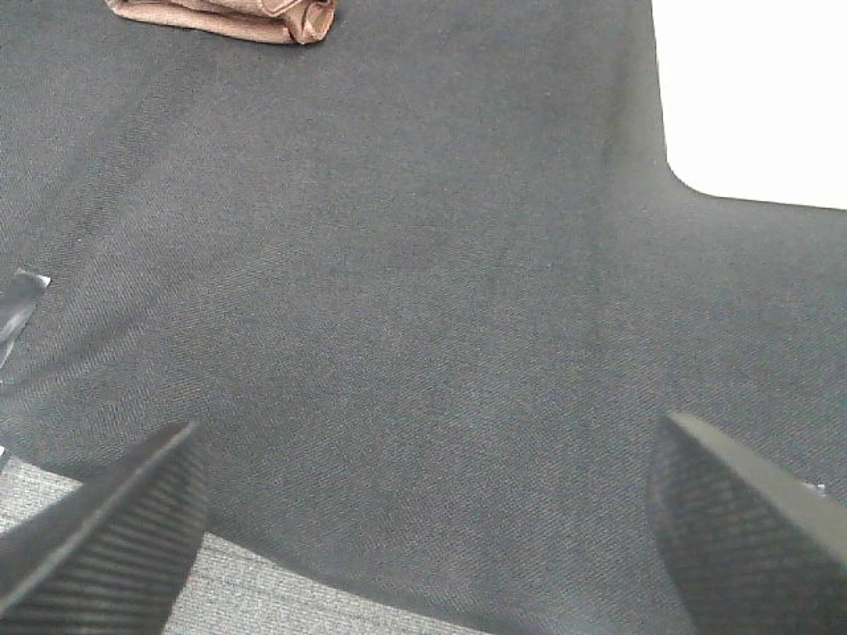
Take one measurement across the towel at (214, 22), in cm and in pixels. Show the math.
Real size ≈ 15.0 cm
Edge pixels: (142, 22), (332, 22)
Size in the image = 332 − 142 = 190 px
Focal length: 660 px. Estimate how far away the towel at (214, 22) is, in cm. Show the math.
Distance from the camera = focal length × real size ÷ size in the image = 660 × 15.0 ÷ 190 = 52.1 cm
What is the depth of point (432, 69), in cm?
50.4
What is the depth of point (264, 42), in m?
0.52
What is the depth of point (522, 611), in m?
0.30
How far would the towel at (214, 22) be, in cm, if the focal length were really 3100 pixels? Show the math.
Distance from the camera = focal length × real size ÷ size in the image = 3100 × 15.0 ÷ 190 = 244.7 cm
